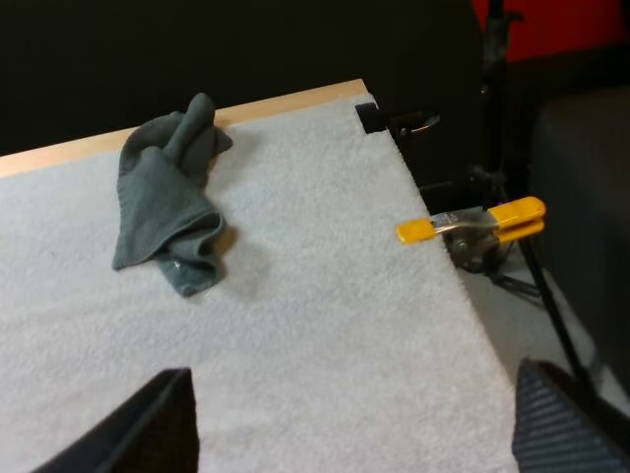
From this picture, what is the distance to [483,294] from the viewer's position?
1.435 metres

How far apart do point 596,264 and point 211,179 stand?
0.701m

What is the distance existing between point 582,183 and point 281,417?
0.754 metres

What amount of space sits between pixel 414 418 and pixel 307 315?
0.135m

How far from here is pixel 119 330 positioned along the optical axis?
1.811 feet

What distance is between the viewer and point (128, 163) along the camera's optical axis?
2.276 ft

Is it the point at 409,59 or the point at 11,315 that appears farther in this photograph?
the point at 409,59

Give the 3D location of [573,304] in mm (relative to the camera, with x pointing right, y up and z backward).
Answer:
(499, -115, -1201)

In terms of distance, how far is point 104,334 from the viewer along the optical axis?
0.550 metres

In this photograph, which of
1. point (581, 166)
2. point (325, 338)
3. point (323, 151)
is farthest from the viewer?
point (581, 166)

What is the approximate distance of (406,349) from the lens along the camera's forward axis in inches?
19.51

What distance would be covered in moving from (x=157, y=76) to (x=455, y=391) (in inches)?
31.20

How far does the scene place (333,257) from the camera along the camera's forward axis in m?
0.584

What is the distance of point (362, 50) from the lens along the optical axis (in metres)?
1.074

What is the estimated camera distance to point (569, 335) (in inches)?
50.30

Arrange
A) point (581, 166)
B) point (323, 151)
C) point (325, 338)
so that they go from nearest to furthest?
point (325, 338) → point (323, 151) → point (581, 166)

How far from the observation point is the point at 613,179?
0.952m

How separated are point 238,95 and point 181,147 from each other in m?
0.402

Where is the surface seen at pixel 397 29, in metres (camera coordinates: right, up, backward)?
(0.132, 0.382, -1.063)

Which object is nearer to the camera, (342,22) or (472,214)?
(472,214)

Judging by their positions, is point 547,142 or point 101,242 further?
point 547,142

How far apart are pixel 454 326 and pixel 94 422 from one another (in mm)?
303

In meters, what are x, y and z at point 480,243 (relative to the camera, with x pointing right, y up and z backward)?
(0.163, 0.002, -0.617)
